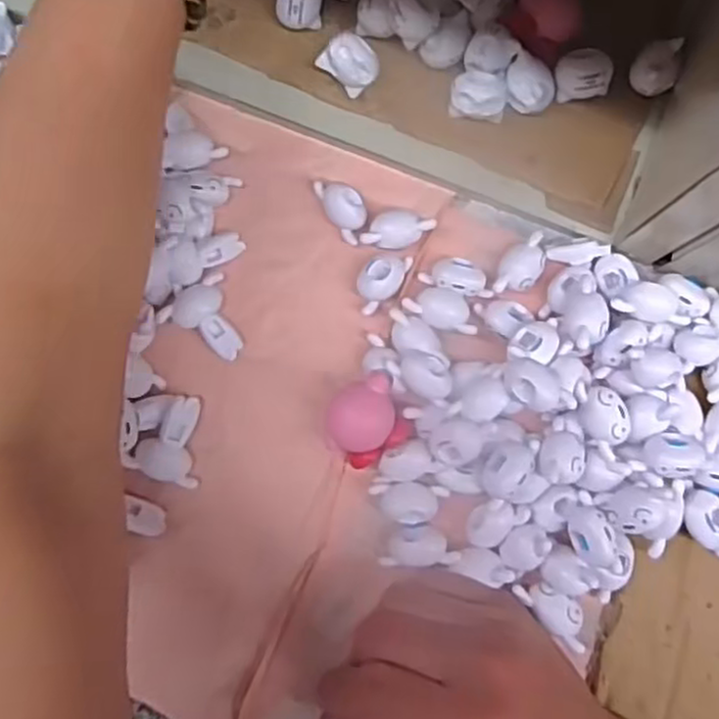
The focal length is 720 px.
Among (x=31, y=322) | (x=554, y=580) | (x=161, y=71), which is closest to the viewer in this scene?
(x=31, y=322)

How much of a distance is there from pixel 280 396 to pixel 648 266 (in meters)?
0.179

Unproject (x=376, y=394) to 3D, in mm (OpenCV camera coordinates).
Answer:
(8, 13, 310)

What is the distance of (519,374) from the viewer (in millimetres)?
288

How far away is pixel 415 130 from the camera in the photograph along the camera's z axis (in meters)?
0.330

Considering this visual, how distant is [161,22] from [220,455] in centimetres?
18.1

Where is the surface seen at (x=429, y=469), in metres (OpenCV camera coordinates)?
(0.031, 0.045, 0.313)

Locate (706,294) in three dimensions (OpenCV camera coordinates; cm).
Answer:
(15.6, -3.1, 31.6)

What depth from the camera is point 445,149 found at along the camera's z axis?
0.330 m

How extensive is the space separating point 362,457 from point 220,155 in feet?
0.508

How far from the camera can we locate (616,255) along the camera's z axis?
1.049 feet

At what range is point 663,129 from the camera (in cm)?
31.5

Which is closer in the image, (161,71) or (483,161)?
(161,71)

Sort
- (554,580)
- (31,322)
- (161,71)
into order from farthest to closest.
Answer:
1. (554,580)
2. (161,71)
3. (31,322)

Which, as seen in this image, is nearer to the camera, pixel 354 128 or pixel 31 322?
pixel 31 322

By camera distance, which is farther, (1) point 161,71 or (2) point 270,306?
(2) point 270,306

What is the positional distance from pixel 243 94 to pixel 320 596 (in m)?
0.230

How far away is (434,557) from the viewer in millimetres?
313

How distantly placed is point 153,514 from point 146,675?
0.066 m

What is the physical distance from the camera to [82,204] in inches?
9.11

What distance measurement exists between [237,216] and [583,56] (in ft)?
0.575

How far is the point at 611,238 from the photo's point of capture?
321 mm

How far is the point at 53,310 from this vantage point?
0.226 m
